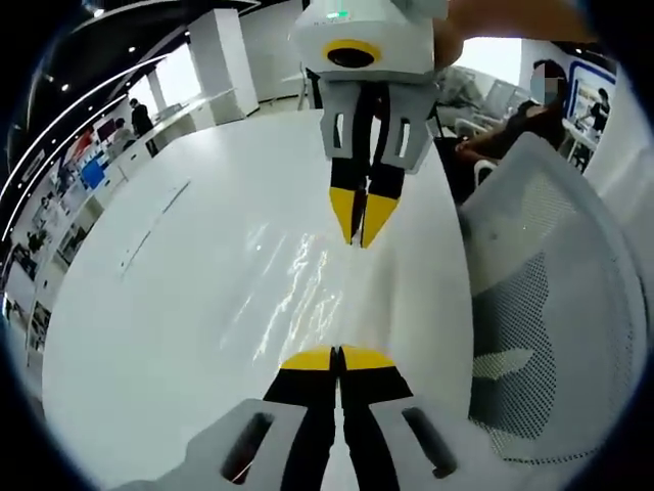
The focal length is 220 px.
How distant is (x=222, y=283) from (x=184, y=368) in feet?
0.404

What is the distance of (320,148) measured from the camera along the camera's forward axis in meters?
0.445

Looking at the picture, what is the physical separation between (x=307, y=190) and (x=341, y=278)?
6.95 inches

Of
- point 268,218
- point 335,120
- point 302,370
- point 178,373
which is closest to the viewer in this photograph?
point 302,370

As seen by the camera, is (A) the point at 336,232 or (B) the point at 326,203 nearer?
(A) the point at 336,232

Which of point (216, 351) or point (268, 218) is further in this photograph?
point (268, 218)

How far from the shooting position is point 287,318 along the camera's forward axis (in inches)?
8.46

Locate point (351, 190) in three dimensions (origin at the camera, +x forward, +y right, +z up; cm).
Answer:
(15.8, 1.3, 4.2)

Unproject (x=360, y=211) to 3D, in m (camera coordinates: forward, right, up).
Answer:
(0.172, 0.022, 0.028)

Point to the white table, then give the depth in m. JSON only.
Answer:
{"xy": [184, 307], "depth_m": 0.231}

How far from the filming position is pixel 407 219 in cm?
28.5

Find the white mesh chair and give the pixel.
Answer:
(552, 338)

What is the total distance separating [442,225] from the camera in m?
0.272

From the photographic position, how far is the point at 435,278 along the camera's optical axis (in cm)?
22.4

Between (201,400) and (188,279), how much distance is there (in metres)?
0.170

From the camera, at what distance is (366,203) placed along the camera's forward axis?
0.162m

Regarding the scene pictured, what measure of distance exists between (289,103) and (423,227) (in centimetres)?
440.9

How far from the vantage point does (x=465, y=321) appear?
18.7 centimetres

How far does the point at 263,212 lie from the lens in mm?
326
